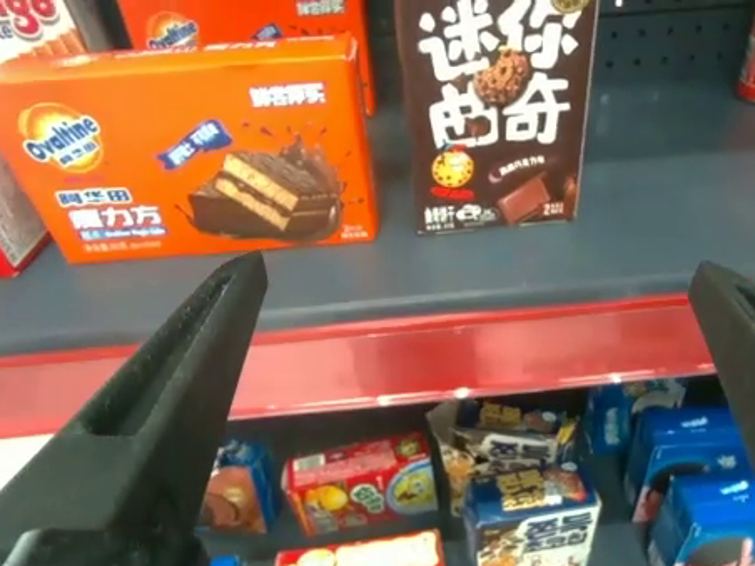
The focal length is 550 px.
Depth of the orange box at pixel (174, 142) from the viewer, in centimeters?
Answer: I'd say 26.7 cm.
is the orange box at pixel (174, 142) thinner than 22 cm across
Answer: Yes.
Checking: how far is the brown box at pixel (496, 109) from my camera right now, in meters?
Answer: Depth: 0.266 m.
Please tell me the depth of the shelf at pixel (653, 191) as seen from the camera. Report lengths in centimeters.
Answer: 33.3 cm from the camera.
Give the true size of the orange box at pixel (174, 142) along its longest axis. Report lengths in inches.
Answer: It comes to about 6.9 in.
